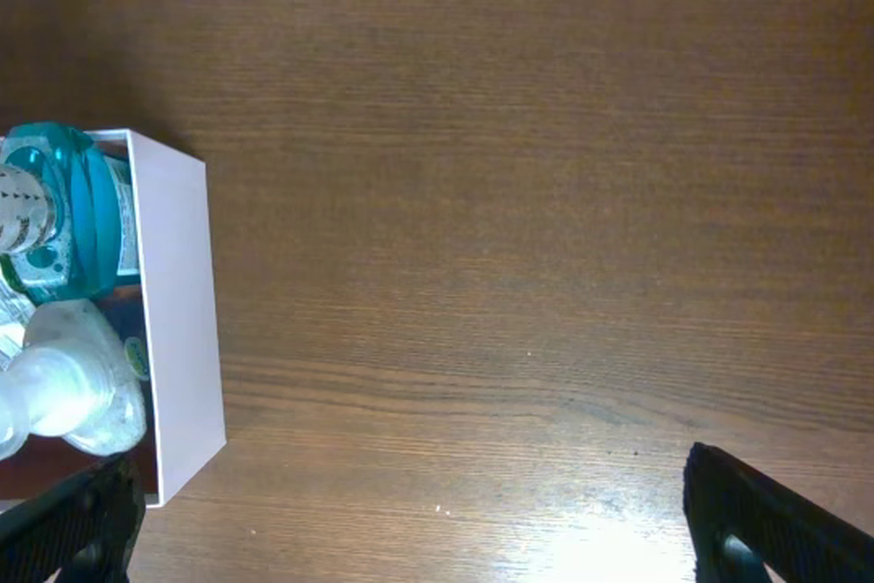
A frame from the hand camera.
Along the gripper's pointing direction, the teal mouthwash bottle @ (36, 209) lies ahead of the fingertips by 5 in.
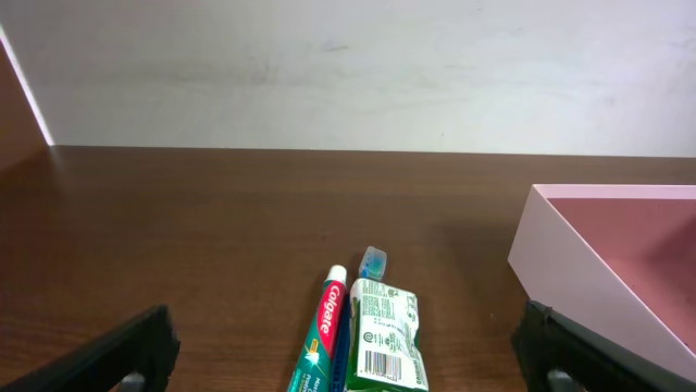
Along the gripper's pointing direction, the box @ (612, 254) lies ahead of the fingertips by 9 in.
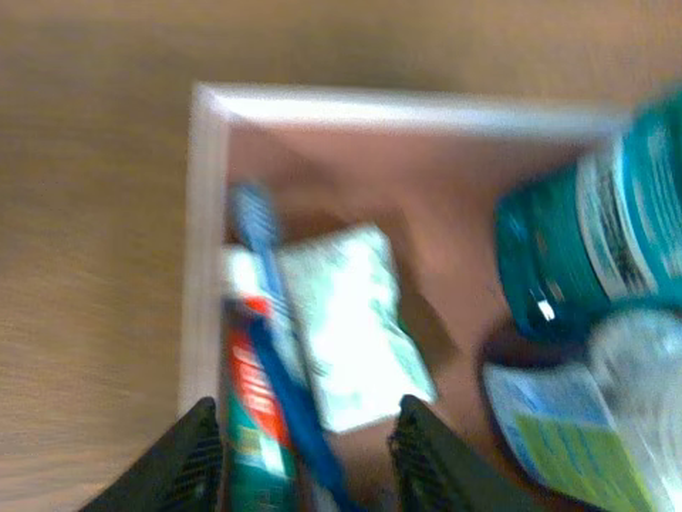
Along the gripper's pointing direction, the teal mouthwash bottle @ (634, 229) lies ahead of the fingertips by 3 in.
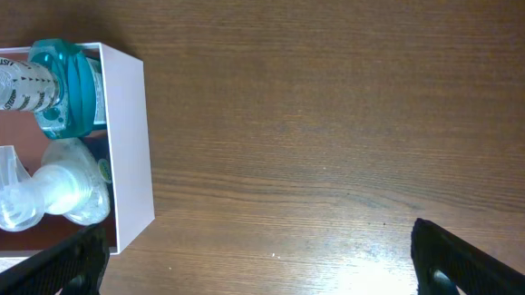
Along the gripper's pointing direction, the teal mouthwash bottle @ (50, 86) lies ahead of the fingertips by 5 in.
